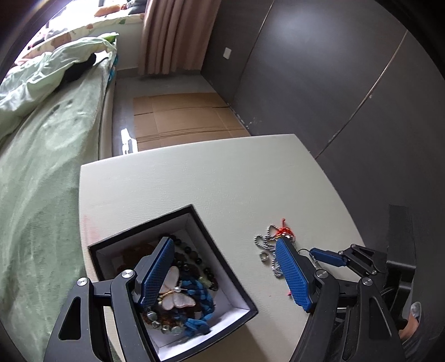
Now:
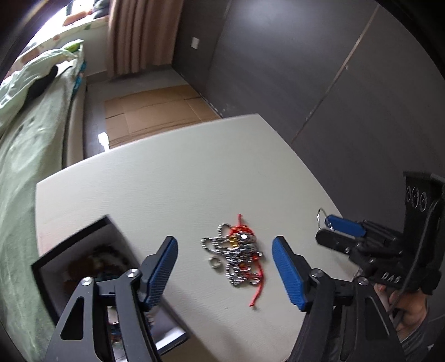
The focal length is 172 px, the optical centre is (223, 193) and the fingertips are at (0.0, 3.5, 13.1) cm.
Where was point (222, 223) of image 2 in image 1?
[270, 224]
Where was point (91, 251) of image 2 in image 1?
[154, 238]
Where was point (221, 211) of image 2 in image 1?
[262, 214]
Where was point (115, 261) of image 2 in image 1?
[178, 249]
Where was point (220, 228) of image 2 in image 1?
[268, 228]
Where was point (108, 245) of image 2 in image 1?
[171, 234]
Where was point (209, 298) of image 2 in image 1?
[256, 286]
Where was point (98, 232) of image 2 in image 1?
[172, 220]
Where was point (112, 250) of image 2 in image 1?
[175, 238]
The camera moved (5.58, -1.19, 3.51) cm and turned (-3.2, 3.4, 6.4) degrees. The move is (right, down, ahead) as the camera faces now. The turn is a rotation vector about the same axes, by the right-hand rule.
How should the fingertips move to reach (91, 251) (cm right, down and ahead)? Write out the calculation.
Match in image 1: (154, 238)
Lens distortion: too large to triangulate
Depth by eye ≈ 12.4 cm
Right of the camera ≈ -13.0 cm
Down from the camera ≈ 5.7 cm
Offset = (right, down, depth) − fingertips = (-13.0, 5.7, 12.4) − (0.0, 3.5, 13.1) = (-13.0, 2.2, -0.7) cm
Between the fingers? no
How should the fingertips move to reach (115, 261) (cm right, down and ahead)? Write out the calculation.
Match in image 1: (178, 249)
Lens distortion: too large to triangulate
Depth by eye ≈ 13.9 cm
Right of the camera ≈ -11.0 cm
Down from the camera ≈ 6.8 cm
Offset = (right, down, depth) − fingertips = (-11.0, 6.8, 13.9) − (0.0, 3.5, 13.1) = (-11.0, 3.3, 0.8) cm
Between the fingers? no
